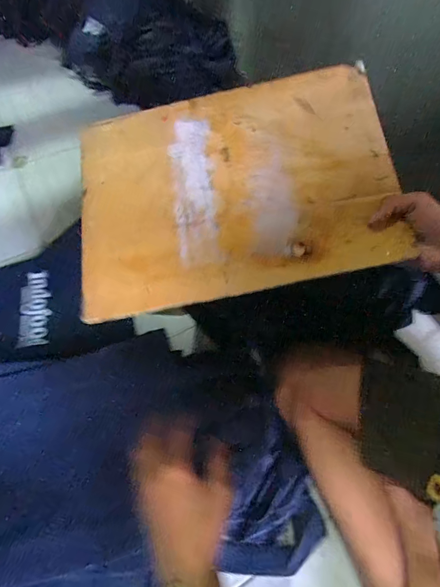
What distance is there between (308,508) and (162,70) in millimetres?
1267

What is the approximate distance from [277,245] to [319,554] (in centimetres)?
45.3

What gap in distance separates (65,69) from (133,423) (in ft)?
5.054

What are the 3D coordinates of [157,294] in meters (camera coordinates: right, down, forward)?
(-0.074, -0.001, 0.423)

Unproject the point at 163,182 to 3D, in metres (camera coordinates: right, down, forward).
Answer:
(-0.074, -0.148, 0.460)

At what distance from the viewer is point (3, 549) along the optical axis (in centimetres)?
47.4

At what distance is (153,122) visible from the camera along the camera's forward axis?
482 millimetres

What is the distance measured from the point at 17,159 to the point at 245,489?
3.732 ft

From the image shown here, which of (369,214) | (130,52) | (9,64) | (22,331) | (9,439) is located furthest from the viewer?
(9,64)

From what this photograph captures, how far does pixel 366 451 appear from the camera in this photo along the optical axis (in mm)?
516

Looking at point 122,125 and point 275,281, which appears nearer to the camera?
point 275,281

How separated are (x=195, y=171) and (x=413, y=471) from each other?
0.502 meters

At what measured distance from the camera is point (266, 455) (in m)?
0.541

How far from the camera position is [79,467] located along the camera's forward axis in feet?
1.740

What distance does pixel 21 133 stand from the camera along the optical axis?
119.5 cm

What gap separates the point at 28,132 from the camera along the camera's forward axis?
1187mm

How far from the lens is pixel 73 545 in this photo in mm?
475

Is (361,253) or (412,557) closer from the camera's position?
(361,253)

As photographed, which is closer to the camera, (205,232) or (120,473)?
(205,232)

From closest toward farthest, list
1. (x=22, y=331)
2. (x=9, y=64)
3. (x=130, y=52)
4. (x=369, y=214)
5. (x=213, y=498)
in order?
(x=213, y=498) → (x=369, y=214) → (x=22, y=331) → (x=130, y=52) → (x=9, y=64)

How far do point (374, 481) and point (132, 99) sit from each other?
1433 mm

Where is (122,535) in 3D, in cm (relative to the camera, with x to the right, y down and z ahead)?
(-12.9, 32.1, 48.9)

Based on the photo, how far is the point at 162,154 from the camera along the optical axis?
46.7cm
